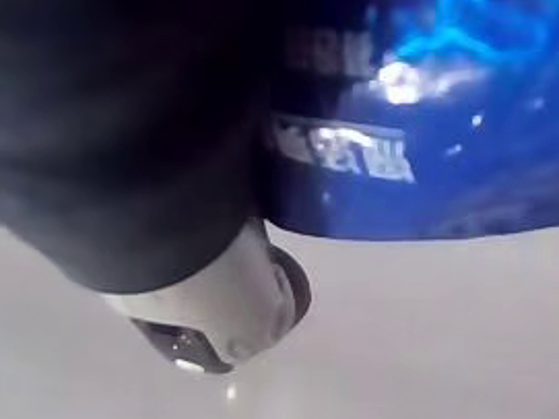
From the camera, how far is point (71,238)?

7.1cm

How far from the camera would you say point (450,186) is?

6.5cm

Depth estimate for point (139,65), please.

5.7cm

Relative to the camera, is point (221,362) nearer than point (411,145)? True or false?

False

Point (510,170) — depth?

6.0cm

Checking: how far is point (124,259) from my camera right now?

7.4cm

